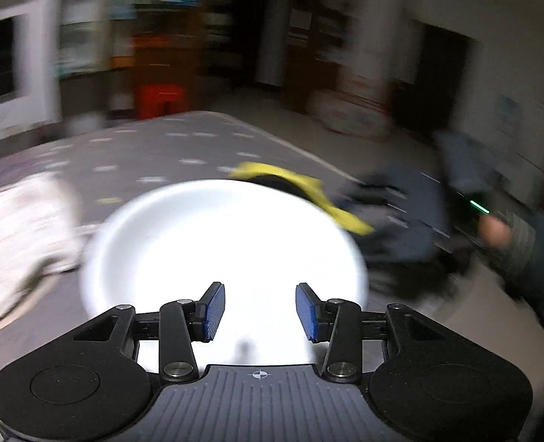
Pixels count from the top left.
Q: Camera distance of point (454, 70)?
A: I'd say 127.6 inches.
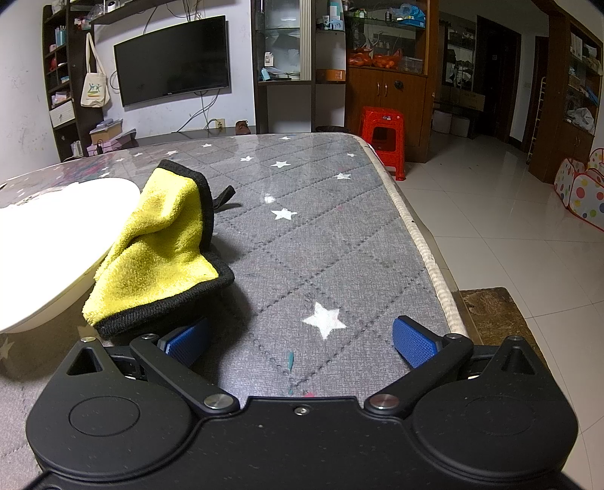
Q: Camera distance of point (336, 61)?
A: I'd say 68.6 inches.
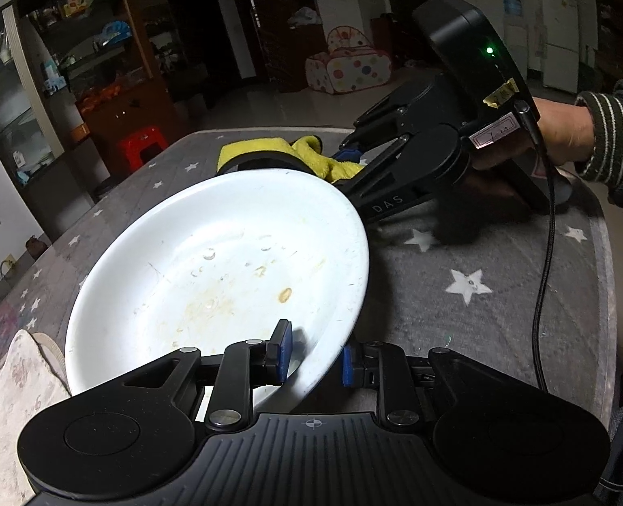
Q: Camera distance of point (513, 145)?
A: I'd say 5.6 inches.
